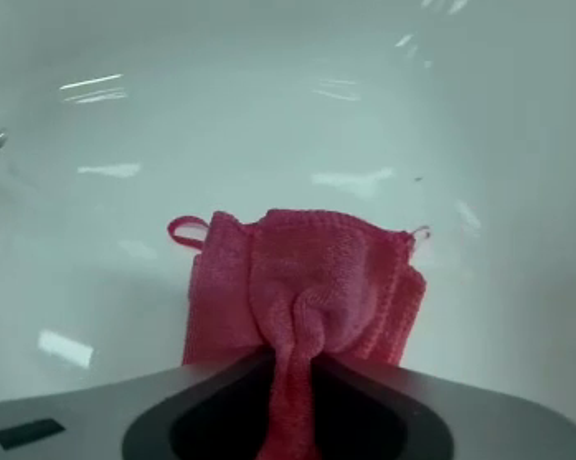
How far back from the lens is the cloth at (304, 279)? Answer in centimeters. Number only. 10.1
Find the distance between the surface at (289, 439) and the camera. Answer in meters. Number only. 0.089
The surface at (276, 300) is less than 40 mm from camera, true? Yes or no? no
